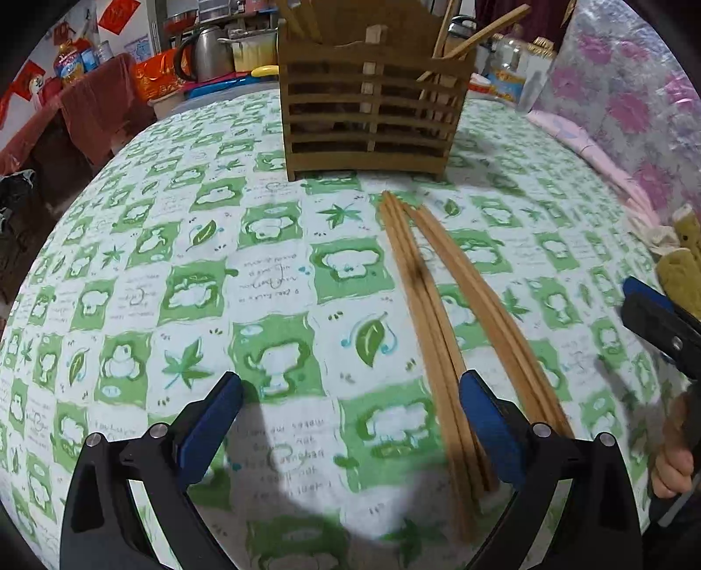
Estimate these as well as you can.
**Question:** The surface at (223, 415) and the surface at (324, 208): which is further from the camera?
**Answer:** surface at (324, 208)

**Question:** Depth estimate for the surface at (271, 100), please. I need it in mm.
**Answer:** 366

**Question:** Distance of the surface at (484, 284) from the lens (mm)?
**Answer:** 154

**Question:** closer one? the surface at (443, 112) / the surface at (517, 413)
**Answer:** surface at (517, 413)

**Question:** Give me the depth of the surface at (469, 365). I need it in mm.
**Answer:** 127

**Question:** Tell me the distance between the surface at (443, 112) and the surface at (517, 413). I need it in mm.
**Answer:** 216

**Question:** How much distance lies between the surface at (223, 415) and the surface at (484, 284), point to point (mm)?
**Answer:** 157

